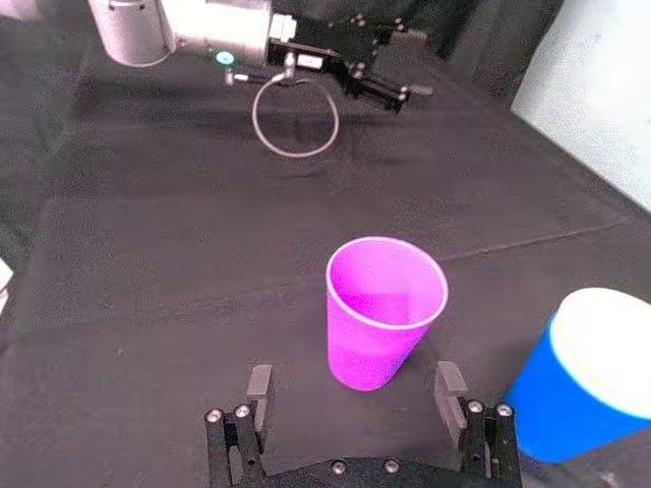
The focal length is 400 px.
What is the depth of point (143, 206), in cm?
35.2
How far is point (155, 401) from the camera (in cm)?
23.2
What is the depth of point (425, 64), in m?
0.707
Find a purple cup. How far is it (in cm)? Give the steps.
Pixel: (388, 287)
Edges: (386, 237), (389, 380)
Size in the image = sqrt((389 - 386)^2 + (380 - 237)^2) = 143 px
Actual size ≈ 8.7 cm
Distance = focal length * actual size / size in the image = 400 * 8.7 / 143 = 24.3 cm
